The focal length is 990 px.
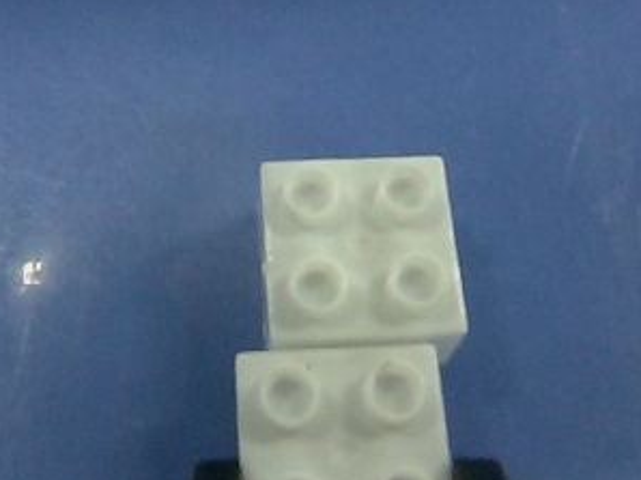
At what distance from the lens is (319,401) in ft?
0.487

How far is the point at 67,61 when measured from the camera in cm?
19.8

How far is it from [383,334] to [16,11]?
106 millimetres

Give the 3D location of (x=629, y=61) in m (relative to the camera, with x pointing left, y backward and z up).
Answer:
(-0.064, -0.205, 0.037)

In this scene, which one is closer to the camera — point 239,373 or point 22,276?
point 239,373

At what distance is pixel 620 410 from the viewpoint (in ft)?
0.582

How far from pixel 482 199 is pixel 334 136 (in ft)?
0.102

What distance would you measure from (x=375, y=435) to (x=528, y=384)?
0.133ft

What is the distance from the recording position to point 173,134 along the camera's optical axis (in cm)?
19.3

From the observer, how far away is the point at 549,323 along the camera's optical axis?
0.599ft

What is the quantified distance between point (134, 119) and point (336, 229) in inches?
2.13

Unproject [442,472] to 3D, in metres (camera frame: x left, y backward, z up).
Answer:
(-0.017, -0.148, -0.033)

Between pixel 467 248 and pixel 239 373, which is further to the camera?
pixel 467 248

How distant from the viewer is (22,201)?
0.612 ft

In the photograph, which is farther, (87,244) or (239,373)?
(87,244)

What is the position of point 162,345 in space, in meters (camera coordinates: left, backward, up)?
(0.028, -0.178, -0.019)

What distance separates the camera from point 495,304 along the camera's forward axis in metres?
0.184

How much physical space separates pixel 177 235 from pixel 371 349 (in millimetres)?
49

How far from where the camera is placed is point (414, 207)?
164 mm

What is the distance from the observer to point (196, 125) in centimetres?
19.4

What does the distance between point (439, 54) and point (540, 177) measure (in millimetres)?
33
